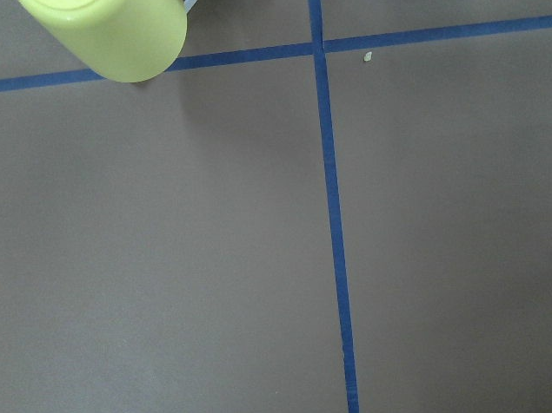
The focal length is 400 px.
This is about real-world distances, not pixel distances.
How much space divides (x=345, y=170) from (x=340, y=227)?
1.93 inches

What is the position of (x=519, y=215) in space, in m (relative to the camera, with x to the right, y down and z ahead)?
(0.207, 0.008, 0.343)

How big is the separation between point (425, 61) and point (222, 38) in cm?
16.7

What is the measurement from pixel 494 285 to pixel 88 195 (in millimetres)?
357

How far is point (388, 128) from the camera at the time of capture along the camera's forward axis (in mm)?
336

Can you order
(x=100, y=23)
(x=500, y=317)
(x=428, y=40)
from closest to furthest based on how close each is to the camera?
(x=100, y=23) < (x=428, y=40) < (x=500, y=317)

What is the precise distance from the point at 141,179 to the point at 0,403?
24.6 centimetres

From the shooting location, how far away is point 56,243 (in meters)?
0.35

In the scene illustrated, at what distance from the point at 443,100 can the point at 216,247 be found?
22.7cm

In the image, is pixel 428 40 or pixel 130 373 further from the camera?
pixel 130 373

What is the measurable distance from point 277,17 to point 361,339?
0.923ft

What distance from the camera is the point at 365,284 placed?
350 millimetres

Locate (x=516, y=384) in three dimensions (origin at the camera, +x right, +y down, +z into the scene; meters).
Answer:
(0.216, 0.160, 0.359)

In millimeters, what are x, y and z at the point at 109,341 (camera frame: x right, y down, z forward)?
(-147, 120, 357)

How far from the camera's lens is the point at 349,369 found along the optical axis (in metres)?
0.36

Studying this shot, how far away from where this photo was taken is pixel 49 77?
33.3 centimetres

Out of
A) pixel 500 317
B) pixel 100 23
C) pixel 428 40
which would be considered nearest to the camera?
pixel 100 23

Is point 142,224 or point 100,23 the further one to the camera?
point 142,224

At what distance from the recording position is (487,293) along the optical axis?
0.35 m

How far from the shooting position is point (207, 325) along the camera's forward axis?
35.5cm

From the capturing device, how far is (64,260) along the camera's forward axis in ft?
1.15

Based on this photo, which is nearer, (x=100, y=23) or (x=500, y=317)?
(x=100, y=23)

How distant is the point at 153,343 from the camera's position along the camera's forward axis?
35.7 centimetres
